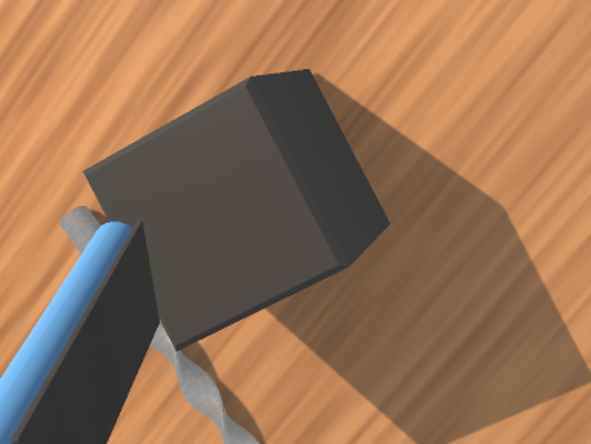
| forward distance from the jaw tips along the approach axis to the drill bit seen at x=183, y=366 (millimetres) | 70 |
| forward distance from the jaw tips along the approach axis to the cube seen at x=241, y=202 (millimetres) | 47 |
| forward distance from the jaw tips along the approach axis to the spot at x=386, y=246 (millimetres) | 76 |
| TCP correction for the drill bit seen at x=183, y=366 (millimetres) | 67 left / 75 down |
| lateral correction for the cube seen at x=241, y=202 | left |
| the spot at x=386, y=246 lateral side relative to the gripper | left |
